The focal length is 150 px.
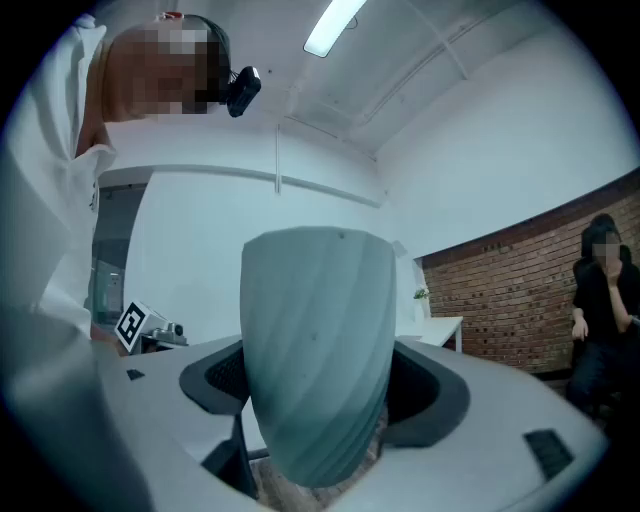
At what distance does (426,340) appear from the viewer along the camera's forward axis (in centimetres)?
79.8

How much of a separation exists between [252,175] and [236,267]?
0.743 meters

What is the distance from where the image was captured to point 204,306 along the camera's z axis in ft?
2.359

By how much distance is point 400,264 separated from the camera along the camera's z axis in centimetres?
161.0

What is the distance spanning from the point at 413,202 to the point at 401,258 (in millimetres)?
652

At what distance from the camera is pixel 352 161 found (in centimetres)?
165.1

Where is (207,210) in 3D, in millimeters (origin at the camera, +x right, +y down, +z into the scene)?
(-760, -312, 851)

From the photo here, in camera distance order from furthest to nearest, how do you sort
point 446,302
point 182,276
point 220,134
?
point 446,302 → point 220,134 → point 182,276

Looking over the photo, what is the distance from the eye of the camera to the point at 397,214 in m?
1.679

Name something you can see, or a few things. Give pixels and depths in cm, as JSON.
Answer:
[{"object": "cup", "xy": [321, 361], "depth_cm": 6.2}]

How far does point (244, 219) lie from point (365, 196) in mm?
1244

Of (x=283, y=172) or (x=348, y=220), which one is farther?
(x=348, y=220)

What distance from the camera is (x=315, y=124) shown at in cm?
149.7

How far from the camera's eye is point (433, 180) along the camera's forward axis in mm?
1269

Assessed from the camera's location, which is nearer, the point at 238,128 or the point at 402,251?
the point at 238,128

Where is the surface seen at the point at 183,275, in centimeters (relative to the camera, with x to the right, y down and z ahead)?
(-80.2, 10.8, 69.9)

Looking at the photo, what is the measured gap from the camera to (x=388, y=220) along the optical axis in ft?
5.203

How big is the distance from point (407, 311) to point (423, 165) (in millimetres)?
1644
